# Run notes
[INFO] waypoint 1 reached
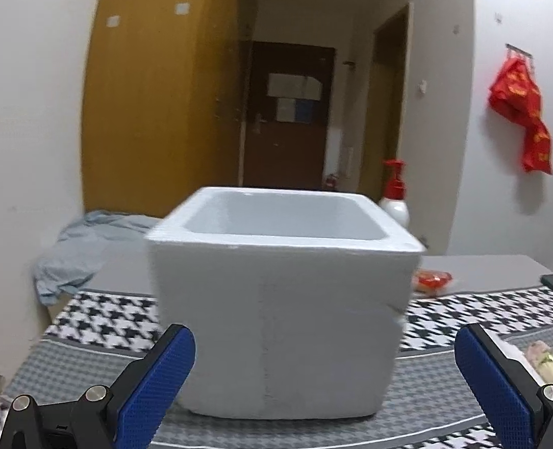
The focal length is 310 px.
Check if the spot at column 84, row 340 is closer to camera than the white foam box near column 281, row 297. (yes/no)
No
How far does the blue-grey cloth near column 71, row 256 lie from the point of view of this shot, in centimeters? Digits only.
105.8
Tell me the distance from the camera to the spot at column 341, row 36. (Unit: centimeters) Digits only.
340.9
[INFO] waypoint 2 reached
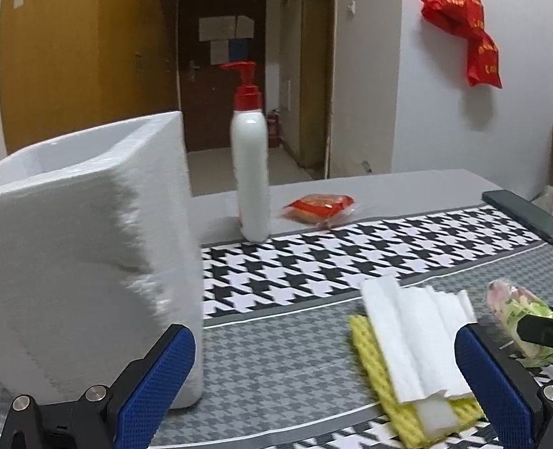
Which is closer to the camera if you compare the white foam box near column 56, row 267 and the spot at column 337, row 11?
white foam box near column 56, row 267
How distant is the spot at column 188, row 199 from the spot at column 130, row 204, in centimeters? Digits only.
15.0
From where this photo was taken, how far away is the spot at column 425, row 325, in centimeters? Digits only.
19.8
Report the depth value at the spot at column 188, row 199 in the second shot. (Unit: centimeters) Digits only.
26.9
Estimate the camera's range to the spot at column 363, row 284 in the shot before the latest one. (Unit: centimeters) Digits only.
19.0
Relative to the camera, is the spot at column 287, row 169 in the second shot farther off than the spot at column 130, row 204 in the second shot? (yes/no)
Yes
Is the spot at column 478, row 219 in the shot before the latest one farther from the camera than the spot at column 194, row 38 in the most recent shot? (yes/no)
No
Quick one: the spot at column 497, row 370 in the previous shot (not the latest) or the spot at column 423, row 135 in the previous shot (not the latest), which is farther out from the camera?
spot at column 423, row 135 in the previous shot (not the latest)
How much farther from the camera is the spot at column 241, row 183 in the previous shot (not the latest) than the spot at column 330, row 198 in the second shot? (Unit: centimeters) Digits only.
357.6
